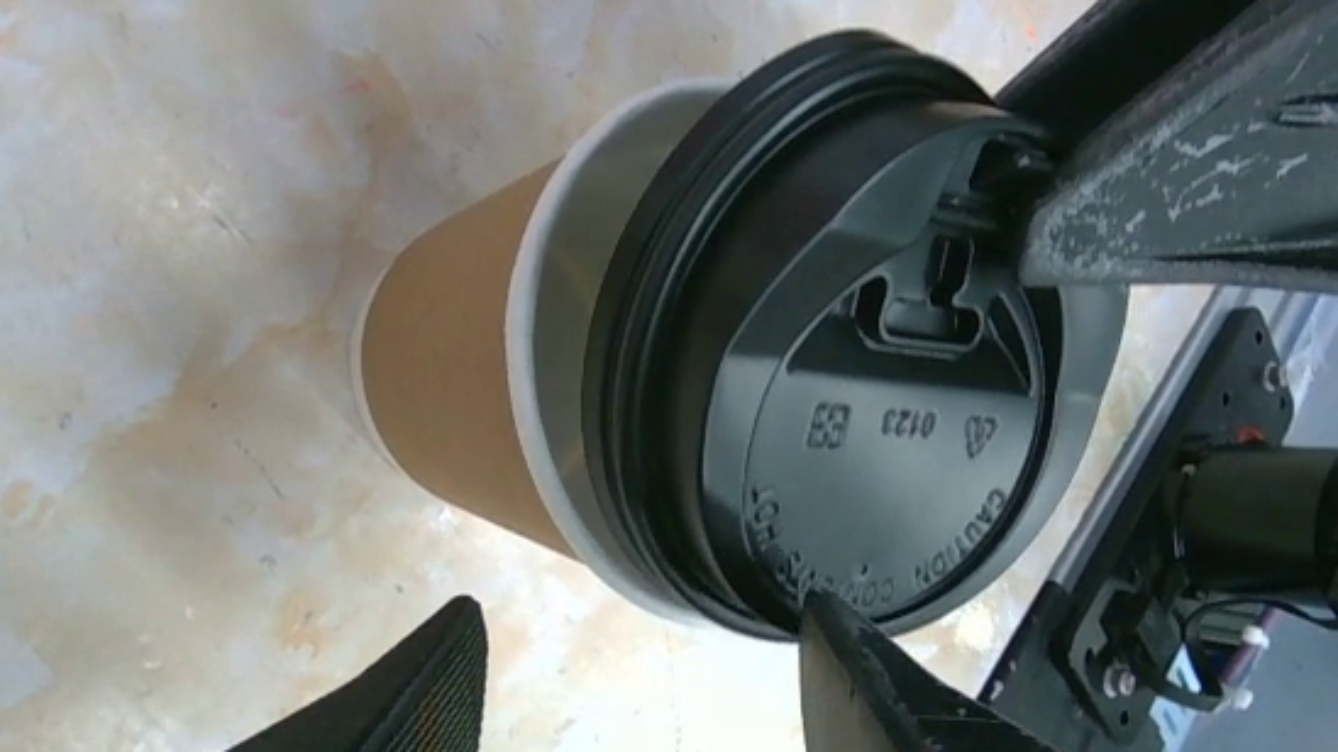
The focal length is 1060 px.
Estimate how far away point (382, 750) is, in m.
0.090
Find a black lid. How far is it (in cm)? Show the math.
Position in the image: (816, 391)
Edges: (792, 631), (858, 34)
Apparent span = sqrt((858 - 792)^2 + (631 - 34)^2) = 601 px
Physical span: about 7.8 cm
Distance = focal length * physical span / apparent span = 1060 * 7.8 / 601 = 13.8 cm
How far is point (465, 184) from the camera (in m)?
0.240
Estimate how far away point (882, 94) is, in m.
0.133
